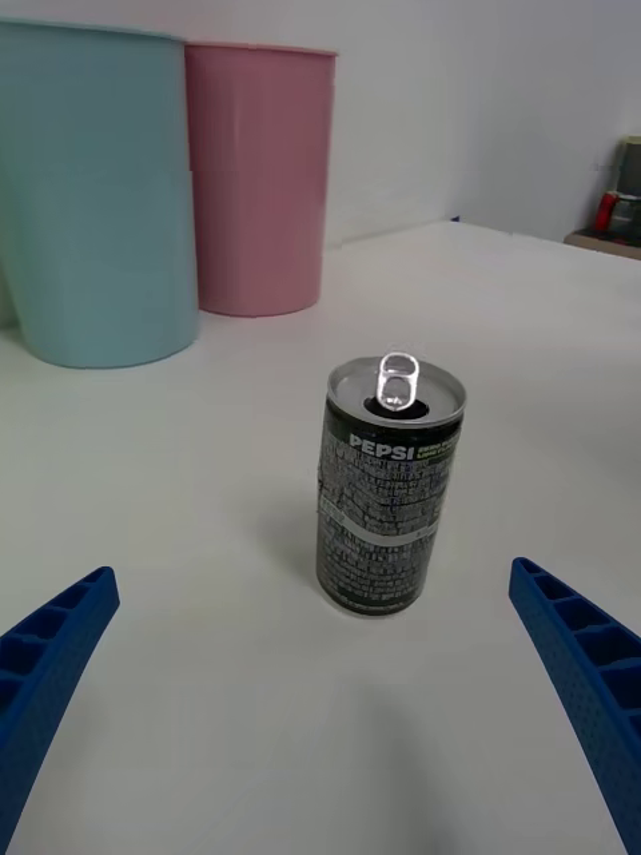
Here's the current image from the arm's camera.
How broad is the can? -> 5.1 centimetres.
how long is the thing, the can -> 11.6 centimetres.
